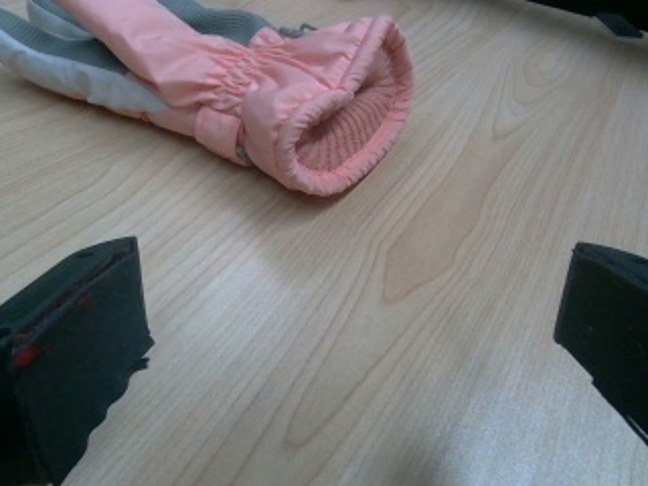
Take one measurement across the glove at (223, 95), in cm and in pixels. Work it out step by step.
True size ~ 18.5 cm
Endpoints: (32, 81), (408, 110)
Size in the image = sqrt((408 - 32)**2 + (110 - 81)**2) = 377 px
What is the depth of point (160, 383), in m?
0.126
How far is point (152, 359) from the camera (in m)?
0.131
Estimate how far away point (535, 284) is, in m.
0.162
